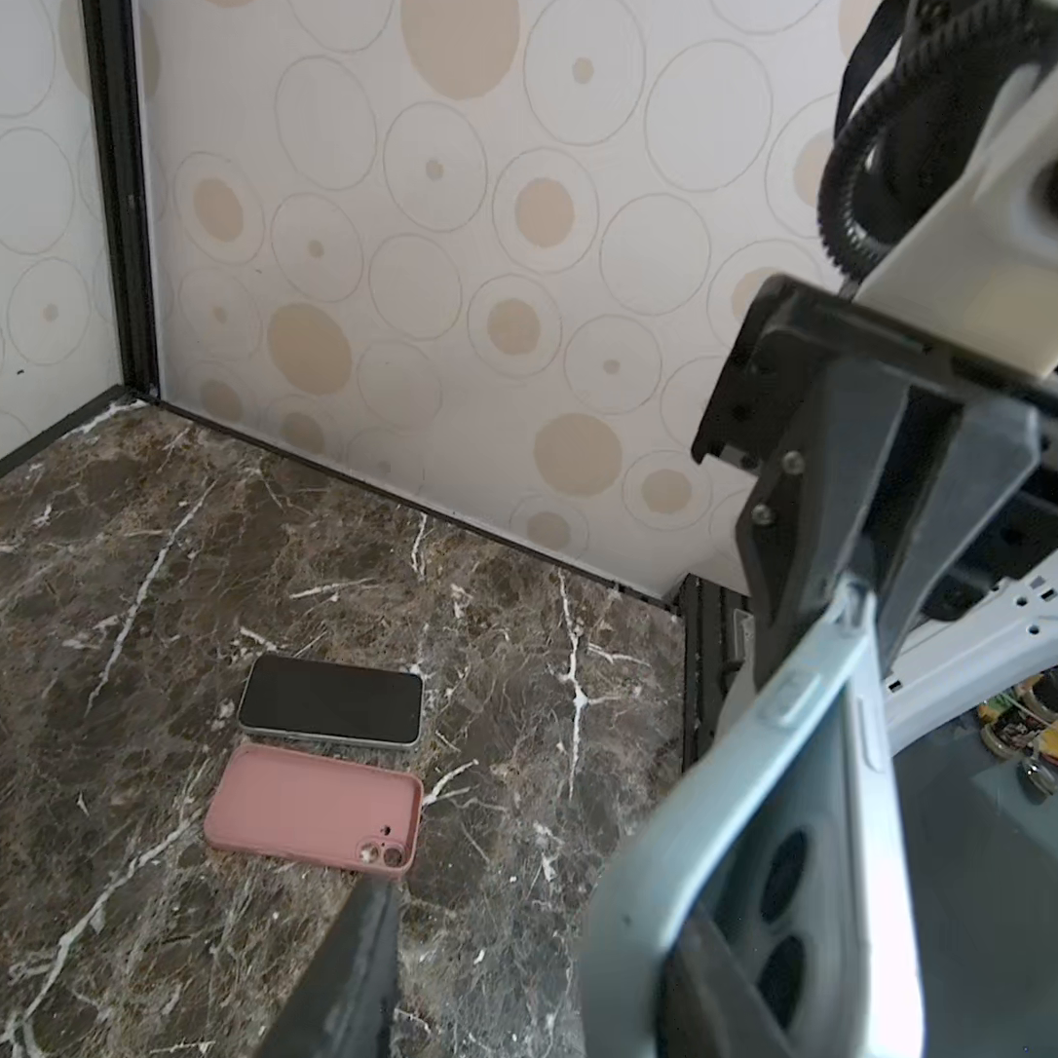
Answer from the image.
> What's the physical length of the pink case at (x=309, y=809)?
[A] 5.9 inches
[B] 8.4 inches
A
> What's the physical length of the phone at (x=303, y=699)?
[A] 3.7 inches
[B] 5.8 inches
B
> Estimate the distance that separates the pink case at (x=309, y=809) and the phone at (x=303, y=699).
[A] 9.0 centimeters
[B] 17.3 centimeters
A
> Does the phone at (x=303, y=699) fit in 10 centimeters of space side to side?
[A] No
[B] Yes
B
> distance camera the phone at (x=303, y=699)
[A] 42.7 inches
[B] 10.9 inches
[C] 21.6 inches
C
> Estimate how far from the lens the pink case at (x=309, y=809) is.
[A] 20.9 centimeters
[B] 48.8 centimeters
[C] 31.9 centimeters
B
